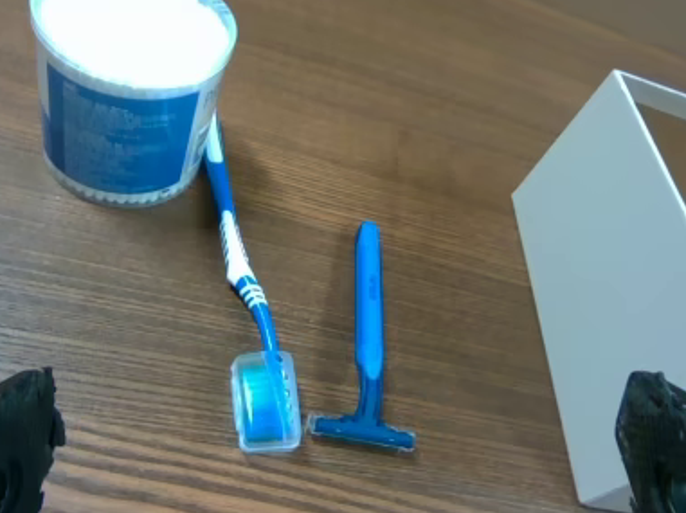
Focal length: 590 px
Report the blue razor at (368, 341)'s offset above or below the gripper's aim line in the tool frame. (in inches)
down by 3.8

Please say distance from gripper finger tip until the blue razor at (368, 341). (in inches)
6.4

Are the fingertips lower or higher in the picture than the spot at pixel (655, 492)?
higher

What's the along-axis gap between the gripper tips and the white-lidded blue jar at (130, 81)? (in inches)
5.6

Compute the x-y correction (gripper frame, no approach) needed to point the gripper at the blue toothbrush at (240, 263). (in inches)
left by 1.8, down by 2.8

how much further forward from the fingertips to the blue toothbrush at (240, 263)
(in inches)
6.0

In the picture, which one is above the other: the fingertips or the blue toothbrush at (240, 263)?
the blue toothbrush at (240, 263)

